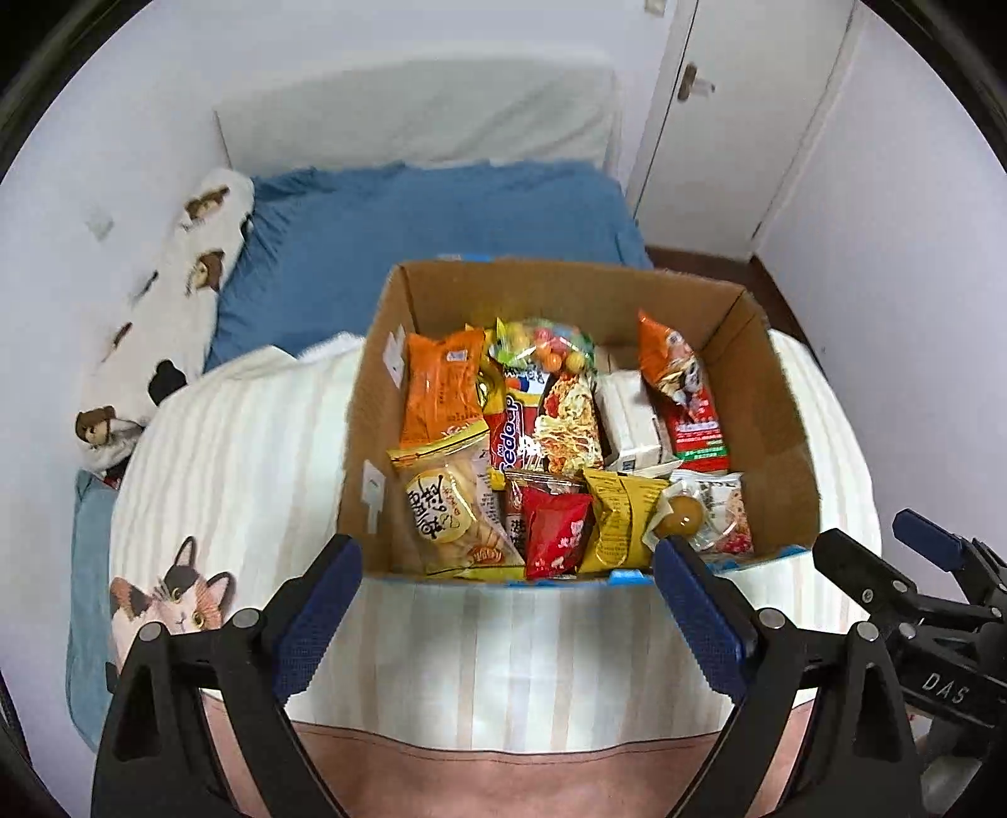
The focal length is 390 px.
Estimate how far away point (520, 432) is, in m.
0.311
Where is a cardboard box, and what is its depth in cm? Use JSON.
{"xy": [432, 299], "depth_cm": 34.1}
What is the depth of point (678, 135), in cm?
119.7
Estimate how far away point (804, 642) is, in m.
0.056
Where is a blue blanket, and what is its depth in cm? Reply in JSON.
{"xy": [326, 236], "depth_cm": 98.4}
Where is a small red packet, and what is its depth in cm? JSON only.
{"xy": [554, 518], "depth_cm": 26.3}
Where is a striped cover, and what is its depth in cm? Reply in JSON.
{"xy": [585, 666], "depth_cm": 27.3}
